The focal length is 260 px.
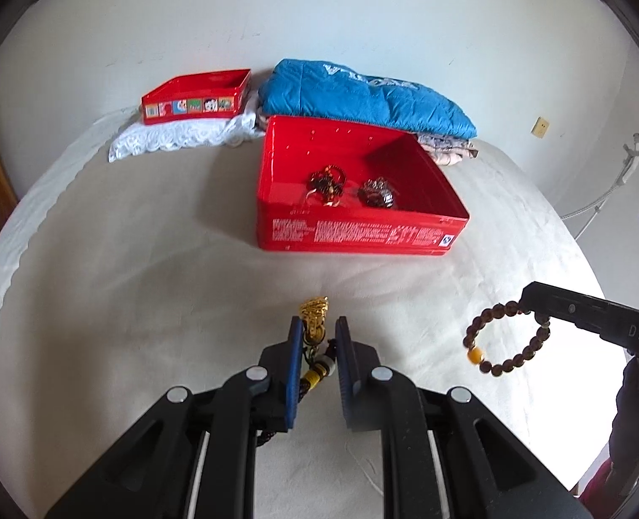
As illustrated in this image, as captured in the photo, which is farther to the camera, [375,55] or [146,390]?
[375,55]

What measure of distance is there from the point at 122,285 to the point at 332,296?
9.10 inches

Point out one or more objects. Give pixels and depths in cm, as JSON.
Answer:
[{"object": "red tin", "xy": [360, 234], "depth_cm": 27.3}, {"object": "blue folded quilt", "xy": [360, 95], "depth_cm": 42.9}, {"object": "bed", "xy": [107, 302], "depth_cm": 20.4}, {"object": "gold pendant", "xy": [314, 319], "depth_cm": 12.3}]

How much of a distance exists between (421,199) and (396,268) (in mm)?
155

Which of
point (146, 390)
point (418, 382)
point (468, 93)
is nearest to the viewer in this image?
point (146, 390)

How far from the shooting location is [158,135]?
383 millimetres

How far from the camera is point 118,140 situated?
1.175ft

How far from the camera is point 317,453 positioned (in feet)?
0.532

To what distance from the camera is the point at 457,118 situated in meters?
0.456

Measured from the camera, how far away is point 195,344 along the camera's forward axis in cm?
20.3

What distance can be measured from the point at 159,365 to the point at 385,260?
263mm

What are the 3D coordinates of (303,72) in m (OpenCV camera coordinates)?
(-0.033, -0.391, 0.438)

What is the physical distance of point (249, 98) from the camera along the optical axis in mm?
545

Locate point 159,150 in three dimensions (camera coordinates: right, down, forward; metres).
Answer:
(-0.302, -0.209, 0.391)

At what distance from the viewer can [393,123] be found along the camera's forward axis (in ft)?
1.459

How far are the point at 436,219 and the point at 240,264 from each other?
21.9 centimetres

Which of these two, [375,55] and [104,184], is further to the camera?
[375,55]

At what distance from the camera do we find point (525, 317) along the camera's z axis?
0.274 meters
